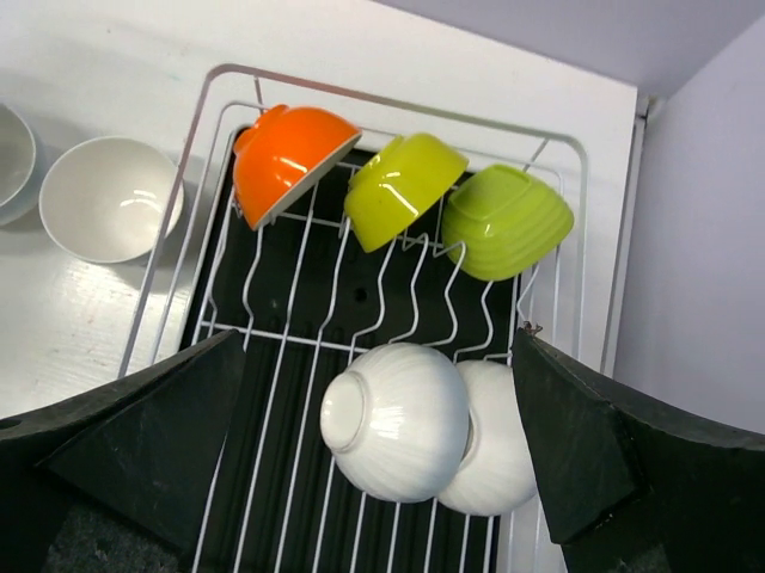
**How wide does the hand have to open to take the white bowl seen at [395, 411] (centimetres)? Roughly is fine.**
About 10 cm

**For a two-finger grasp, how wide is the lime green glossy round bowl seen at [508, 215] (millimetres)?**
About 82 mm

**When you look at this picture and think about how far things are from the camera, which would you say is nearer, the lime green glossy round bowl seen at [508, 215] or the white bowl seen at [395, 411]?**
The white bowl

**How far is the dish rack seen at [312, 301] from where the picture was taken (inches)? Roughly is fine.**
About 17 in

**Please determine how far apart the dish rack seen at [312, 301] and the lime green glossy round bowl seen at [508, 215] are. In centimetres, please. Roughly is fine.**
About 18 cm

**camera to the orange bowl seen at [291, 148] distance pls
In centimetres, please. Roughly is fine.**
About 33 cm

